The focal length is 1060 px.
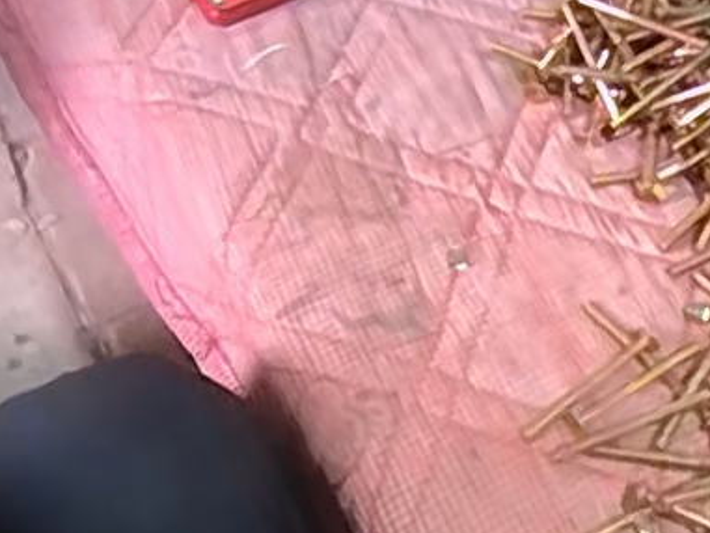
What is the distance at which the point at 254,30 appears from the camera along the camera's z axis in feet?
1.695

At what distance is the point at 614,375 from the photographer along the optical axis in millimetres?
423

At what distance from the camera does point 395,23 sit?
0.529 meters

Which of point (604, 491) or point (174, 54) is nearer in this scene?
point (604, 491)

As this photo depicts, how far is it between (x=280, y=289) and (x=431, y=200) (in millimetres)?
83

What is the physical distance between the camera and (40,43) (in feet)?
1.800

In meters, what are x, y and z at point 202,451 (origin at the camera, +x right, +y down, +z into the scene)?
(-0.054, 0.065, 0.377)

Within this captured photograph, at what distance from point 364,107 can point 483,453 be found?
7.00 inches

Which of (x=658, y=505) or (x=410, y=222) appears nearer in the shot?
(x=658, y=505)

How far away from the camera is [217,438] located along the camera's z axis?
388 millimetres

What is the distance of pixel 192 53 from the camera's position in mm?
508

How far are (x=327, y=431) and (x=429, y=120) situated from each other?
16.5cm

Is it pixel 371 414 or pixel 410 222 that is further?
pixel 410 222

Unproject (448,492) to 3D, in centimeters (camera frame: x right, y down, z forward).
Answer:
(3.4, 8.3, 39.5)

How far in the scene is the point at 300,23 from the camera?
52.2 centimetres

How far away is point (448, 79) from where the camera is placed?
0.512 metres

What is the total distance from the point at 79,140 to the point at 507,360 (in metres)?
0.254

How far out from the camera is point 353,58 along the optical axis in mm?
513

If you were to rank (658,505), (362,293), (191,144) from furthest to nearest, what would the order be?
(191,144)
(362,293)
(658,505)

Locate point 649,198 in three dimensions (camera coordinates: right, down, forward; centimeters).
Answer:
(13.3, -3.1, 48.2)

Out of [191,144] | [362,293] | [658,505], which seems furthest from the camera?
[191,144]

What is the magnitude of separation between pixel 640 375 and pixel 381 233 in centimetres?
12.2

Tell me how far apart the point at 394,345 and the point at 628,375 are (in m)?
0.093
